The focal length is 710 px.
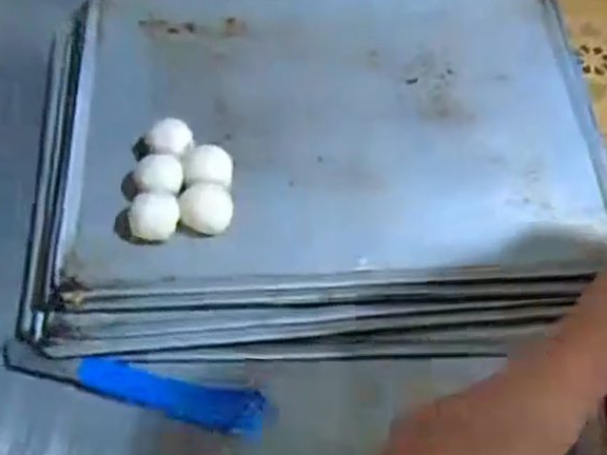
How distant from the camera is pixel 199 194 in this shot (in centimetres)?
55.9

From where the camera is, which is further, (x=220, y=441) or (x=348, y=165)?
(x=348, y=165)

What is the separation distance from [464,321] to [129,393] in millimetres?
254

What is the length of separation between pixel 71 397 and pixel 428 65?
16.29 inches

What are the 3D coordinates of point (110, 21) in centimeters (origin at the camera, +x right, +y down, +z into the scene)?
(-17.9, -19.1, 66.0)

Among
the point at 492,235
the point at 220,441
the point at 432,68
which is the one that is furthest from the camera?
the point at 432,68

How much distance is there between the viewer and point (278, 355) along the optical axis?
531 millimetres

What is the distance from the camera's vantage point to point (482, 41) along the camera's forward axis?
66.7 centimetres

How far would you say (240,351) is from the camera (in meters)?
0.530

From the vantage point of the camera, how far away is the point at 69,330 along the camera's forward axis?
52.5 cm

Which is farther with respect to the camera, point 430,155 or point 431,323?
point 430,155

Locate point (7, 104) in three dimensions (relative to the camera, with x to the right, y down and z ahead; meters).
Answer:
(-0.269, -0.112, 0.654)

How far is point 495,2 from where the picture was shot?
687 millimetres

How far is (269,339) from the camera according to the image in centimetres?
53.4

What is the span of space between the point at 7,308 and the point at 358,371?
0.275 m

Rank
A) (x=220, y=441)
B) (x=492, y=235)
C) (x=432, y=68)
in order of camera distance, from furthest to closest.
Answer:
(x=432, y=68)
(x=492, y=235)
(x=220, y=441)

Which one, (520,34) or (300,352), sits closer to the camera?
(300,352)

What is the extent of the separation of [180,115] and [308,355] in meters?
0.244

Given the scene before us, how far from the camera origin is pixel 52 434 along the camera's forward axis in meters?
0.497

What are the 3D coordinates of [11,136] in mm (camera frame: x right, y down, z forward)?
(-264, -83, 649)

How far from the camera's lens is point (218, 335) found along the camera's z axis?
1.741 feet

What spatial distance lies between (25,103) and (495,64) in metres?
0.439

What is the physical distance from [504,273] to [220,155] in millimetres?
243
